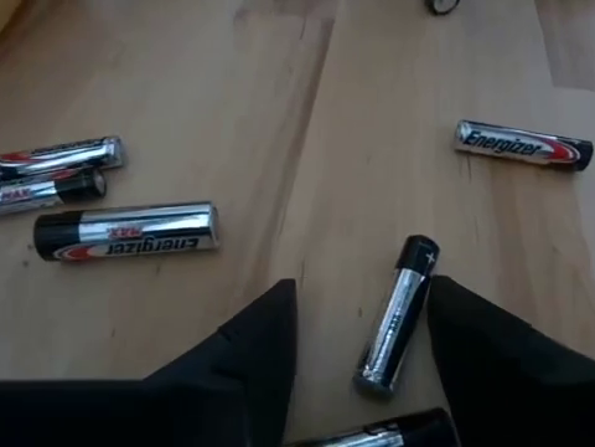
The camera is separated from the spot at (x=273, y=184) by 135 mm.
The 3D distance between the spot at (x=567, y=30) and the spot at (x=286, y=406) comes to 194 mm.
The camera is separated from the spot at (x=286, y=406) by 91 mm.
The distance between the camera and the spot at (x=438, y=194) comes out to 130 mm.
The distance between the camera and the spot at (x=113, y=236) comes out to 115 mm.
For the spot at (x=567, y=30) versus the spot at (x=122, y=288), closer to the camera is the spot at (x=122, y=288).
